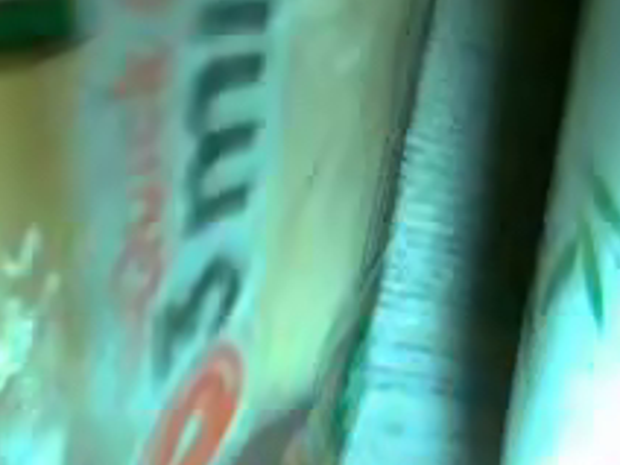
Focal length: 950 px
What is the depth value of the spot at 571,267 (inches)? 4.8 inches
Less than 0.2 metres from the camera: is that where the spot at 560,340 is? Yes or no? yes
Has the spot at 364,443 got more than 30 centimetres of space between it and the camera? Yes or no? no
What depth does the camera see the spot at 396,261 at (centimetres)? 15.4 centimetres
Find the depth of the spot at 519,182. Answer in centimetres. 14.8 centimetres
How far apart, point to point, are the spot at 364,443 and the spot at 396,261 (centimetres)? 4.4 centimetres
